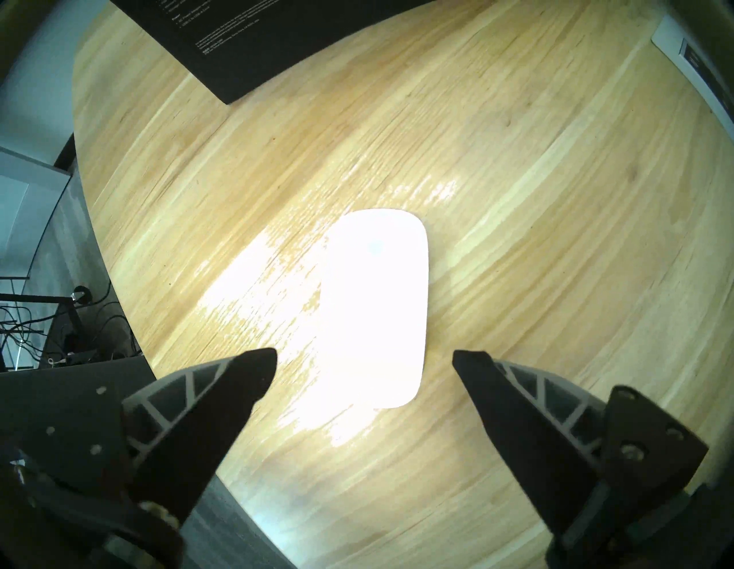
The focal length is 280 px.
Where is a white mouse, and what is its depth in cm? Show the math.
Pixel: (373, 307)
Edge pixels: (367, 406), (378, 209)
Size in pixels = √((378 − 367)² + (406 − 209)²) = 197 px
Physical size ≈ 11.3 cm
Depth = focal length × physical size / size in pixels = 280 × 11.3 / 197 = 16.1 cm
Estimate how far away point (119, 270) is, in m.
0.205
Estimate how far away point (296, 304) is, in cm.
17.3
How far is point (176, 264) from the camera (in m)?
0.193
